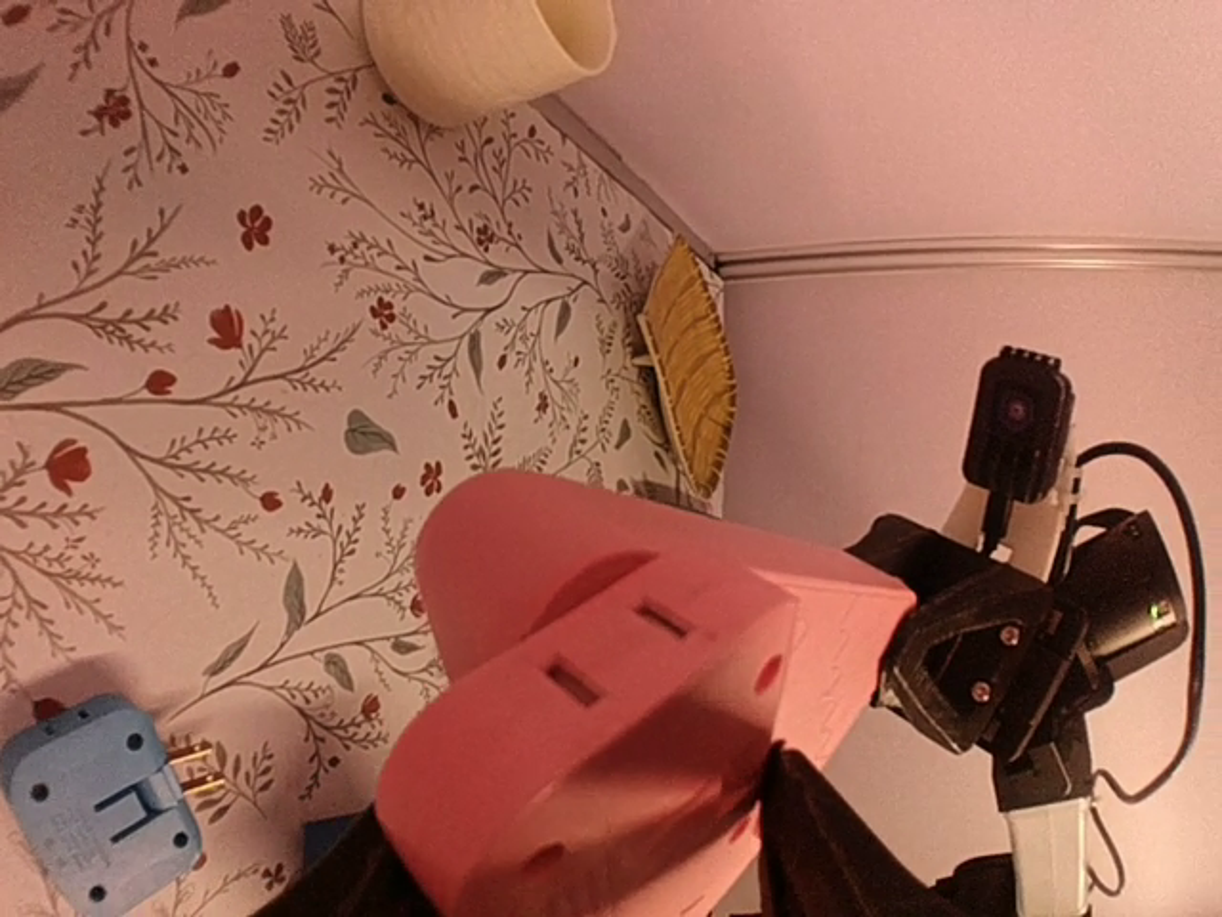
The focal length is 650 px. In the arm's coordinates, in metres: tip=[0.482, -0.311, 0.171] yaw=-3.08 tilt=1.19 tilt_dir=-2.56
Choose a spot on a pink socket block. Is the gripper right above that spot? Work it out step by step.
Pink socket block: pixel (634, 644)
Spot straight below the gripper: (132, 624)
Gap right in the image ≈ -0.027 m, ignoring height (the point only appears right of the landing spot because of the viewpoint)
Gap up in the image ≈ 0.032 m, ignoring height (the point only appears below the landing spot because of the viewpoint)
Image right, in the arm's axes = (cos(yaw), sin(yaw)) = (cos(-3.08), sin(-3.08)) = (-0.998, -0.062)
Image up, in the arm's axes = (-sin(yaw), cos(yaw)) = (0.062, -0.998)
Move = gap right × image right + gap up × image up = -0.027 × (-0.998, -0.062) + 0.032 × (0.062, -0.998) = (0.029, -0.030) m
New position = tip + move = (0.482, -0.311) + (0.029, -0.030) = (0.511, -0.341) m
Length of the move = √(0.029² + (-0.030)²) = 0.042 m
Lined up (within 0.02 m)? 0.042 ≥ 0.02, so no
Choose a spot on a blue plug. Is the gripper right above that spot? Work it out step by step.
Blue plug: pixel (90, 788)
Spot straight below the gripper: (132, 624)
Gap right in the image ≈ -0.029 m
Gap up in the image ≈ -0.043 m
Image right, in the arm's axes = (cos(yaw), sin(yaw)) = (cos(-3.08), sin(-3.08)) = (-0.998, -0.062)
Image up, in the arm's axes = (-sin(yaw), cos(yaw)) = (0.062, -0.998)
Move = gap right × image right + gap up × image up = -0.029 × (-0.998, -0.062) + (-0.043) × (0.062, -0.998) = (0.026, 0.045) m
New position = tip + move = (0.482, -0.311) + (0.026, 0.045) = (0.508, -0.266) m
Length of the move = √(0.026² + 0.045²) = 0.052 m
Lined up (within 0.02 m)? 0.052 ≥ 0.02, so no
